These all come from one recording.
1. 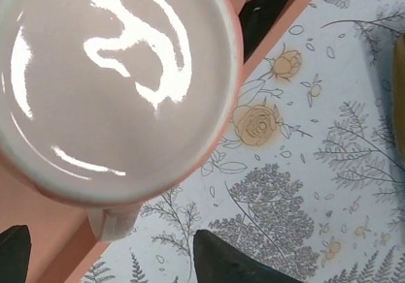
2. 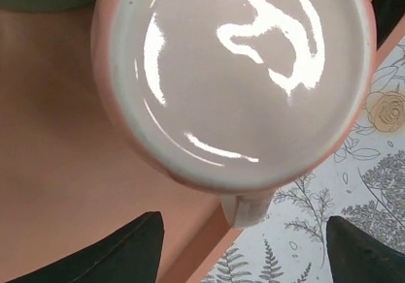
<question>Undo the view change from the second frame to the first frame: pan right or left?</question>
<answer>left</answer>
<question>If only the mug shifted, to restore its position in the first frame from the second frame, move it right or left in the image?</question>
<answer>left</answer>
